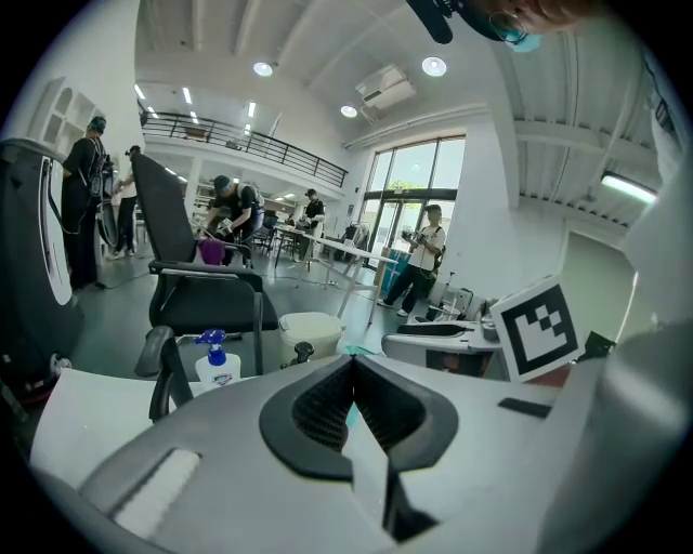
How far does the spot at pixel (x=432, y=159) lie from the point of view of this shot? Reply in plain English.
The range from the camera to the spot at pixel (x=432, y=159) is 3.65 meters.

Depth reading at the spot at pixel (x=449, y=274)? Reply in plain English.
The camera is separated from the spot at pixel (x=449, y=274) by 3.13 meters.

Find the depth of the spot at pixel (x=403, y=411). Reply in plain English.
The depth of the spot at pixel (x=403, y=411) is 0.06 meters.

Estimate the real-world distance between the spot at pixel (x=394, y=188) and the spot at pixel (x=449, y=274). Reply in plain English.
Taking depth into account, the spot at pixel (x=394, y=188) and the spot at pixel (x=449, y=274) are 3.12 meters apart.

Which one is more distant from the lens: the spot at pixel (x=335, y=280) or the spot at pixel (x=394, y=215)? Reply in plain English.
Between the spot at pixel (x=335, y=280) and the spot at pixel (x=394, y=215), the greater distance from the camera belongs to the spot at pixel (x=394, y=215).

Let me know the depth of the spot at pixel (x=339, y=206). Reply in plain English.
The estimated depth of the spot at pixel (x=339, y=206) from the camera is 6.11 meters.

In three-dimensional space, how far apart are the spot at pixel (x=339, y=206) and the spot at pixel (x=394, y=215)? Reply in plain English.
The Euclidean distance from the spot at pixel (x=339, y=206) to the spot at pixel (x=394, y=215) measures 2.47 meters.

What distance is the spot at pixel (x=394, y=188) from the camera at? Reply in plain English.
The range from the camera to the spot at pixel (x=394, y=188) is 4.61 meters.

